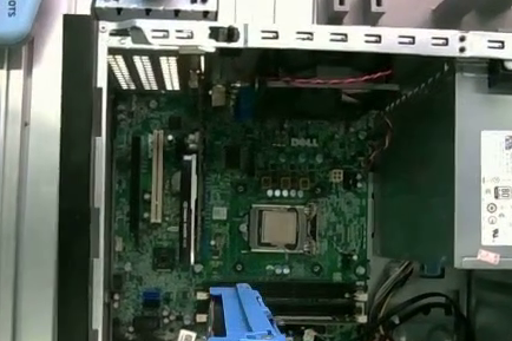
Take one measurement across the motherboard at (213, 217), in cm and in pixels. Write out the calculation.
Physical size ≈ 24.2 cm
Endpoints: (115, 214), (367, 223)
Apparent size = √((367 - 115)² + (223 - 214)²) = 252 px
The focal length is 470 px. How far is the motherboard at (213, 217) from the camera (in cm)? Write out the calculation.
Distance = focal length · physical size / apparent size = 470 · 24.2 / 252 = 45.1 cm
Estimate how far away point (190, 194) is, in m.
0.373
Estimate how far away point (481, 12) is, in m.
0.465
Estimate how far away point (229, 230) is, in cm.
44.5
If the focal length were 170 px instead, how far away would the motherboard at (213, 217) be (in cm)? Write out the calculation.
Distance = focal length · physical size / apparent size = 170 · 24.2 / 252 = 16.3 cm
